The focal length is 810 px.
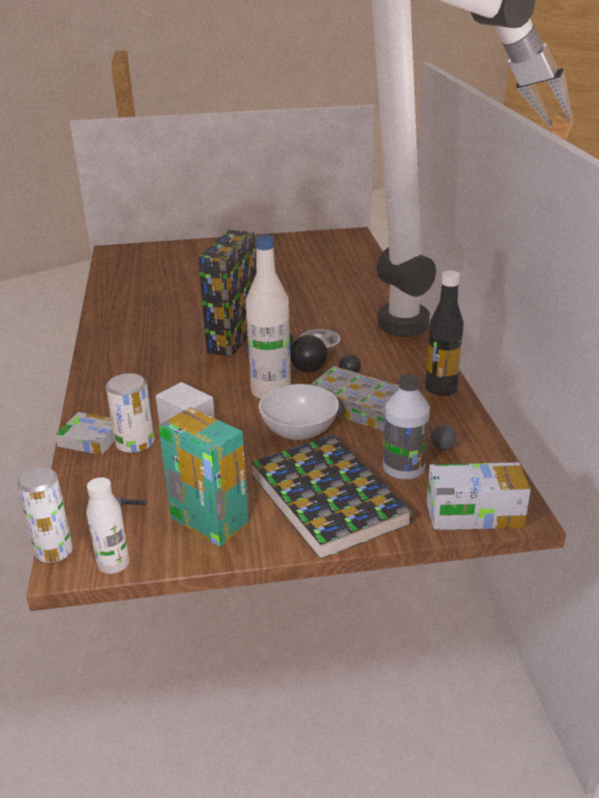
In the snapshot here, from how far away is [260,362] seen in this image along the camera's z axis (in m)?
1.462

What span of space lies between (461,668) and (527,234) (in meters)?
0.942

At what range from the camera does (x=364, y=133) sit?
2.150 m

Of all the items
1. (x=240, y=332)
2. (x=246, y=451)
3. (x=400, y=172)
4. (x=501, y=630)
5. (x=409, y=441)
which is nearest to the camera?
(x=409, y=441)

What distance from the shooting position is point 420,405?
1230 millimetres

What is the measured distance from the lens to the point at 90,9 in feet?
11.173

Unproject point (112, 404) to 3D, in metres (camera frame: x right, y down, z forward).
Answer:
(-0.304, 0.008, 1.312)

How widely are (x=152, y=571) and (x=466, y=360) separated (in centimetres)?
110.4

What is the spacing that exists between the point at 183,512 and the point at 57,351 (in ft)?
6.806

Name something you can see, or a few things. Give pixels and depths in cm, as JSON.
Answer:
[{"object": "box", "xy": [477, 496], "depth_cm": 114.7}, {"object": "bowl", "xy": [299, 411], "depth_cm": 144.2}]

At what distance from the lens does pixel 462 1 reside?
1471 mm

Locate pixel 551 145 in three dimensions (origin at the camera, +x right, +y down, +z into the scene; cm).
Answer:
(44.1, -44.4, 140.8)

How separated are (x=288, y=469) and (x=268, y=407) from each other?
18.1cm

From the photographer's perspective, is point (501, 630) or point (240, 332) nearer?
point (240, 332)

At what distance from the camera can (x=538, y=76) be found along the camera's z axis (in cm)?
166.0

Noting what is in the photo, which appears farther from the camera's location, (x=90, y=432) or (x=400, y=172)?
(x=400, y=172)

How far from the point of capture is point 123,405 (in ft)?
4.284

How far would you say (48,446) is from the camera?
8.341 ft
